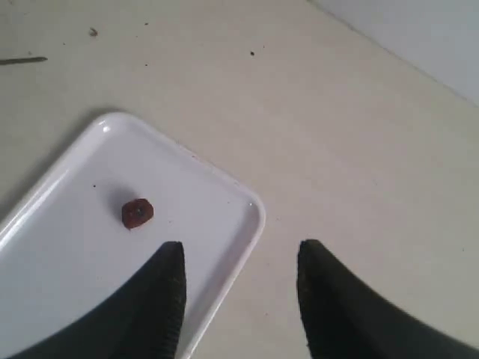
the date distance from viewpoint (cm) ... 32.3
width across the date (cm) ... 2.8
